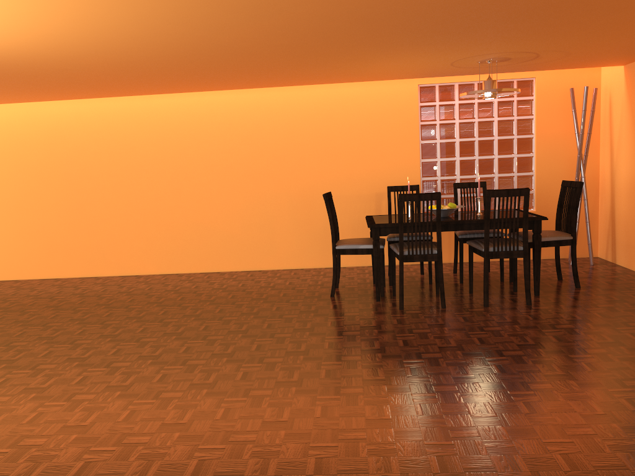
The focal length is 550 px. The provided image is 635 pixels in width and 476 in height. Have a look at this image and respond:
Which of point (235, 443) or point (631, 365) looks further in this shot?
point (631, 365)

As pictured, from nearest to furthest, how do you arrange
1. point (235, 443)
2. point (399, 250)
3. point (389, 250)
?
point (235, 443), point (399, 250), point (389, 250)

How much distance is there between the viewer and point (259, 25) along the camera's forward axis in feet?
8.83

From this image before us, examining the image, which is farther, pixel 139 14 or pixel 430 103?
pixel 430 103

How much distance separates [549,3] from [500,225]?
1706mm

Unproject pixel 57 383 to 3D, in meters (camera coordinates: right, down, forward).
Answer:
(-1.31, 0.73, 2.78)

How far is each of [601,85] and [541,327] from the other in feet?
9.69

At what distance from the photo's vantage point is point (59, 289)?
201 inches

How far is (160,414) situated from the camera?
92.7 inches

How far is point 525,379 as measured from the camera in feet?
8.28

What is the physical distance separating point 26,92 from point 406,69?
303 centimetres

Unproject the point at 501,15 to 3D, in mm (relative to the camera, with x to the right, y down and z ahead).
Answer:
(917, -1109, 2735)

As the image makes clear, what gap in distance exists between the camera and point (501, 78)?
512cm

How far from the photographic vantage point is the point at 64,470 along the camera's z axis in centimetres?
195

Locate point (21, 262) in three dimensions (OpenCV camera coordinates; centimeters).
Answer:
(-304, 25, 564)

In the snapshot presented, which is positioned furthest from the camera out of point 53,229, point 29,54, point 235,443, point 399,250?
point 53,229

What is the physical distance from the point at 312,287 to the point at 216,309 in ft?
2.99

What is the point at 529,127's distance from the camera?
17.0ft

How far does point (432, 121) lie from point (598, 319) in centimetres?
254

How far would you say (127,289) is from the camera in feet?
16.1

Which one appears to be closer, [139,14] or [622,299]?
[139,14]

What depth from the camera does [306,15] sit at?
8.35ft

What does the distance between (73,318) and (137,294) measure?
0.72 meters
